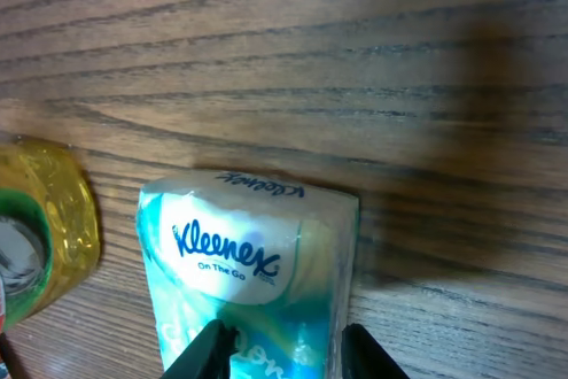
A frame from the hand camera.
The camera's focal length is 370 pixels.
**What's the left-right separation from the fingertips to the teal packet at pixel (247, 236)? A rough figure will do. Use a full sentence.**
The TCP must translate sideways to align with the teal packet at pixel (247, 236), by 1 cm to the left.

